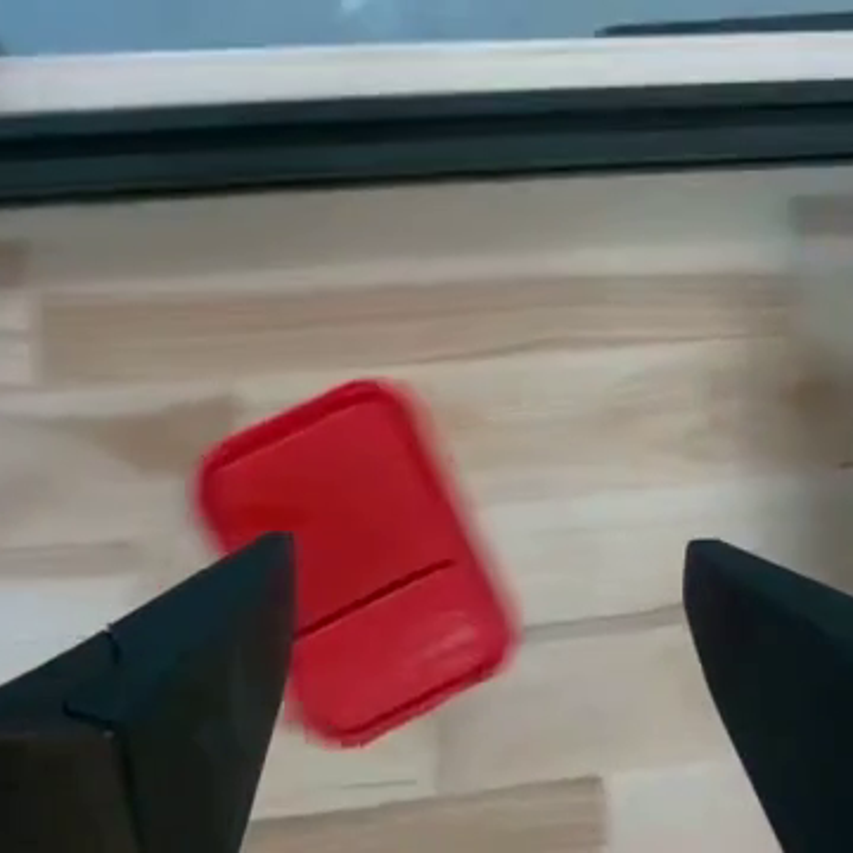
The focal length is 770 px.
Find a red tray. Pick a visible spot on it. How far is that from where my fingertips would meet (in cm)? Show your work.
Where the fingertips would meet: pixel (494, 568), depth ≈ 11.0 cm
Red tray: pixel (325, 475), depth ≈ 14.7 cm
Ahead = object depth - fingertip depth = 14.7 - 11.0 = 3.7 cm
Right of the fingertips ≈ -2.9 cm
Down from the fingertips ≈ -1.1 cm
Total distance = √(ahead² + right² + down²) = √(3.7² + (-2.9)² + (-1.1)²) = 4.8 cm
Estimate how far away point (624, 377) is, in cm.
23.5
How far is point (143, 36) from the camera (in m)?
0.22
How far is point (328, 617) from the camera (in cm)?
14.8
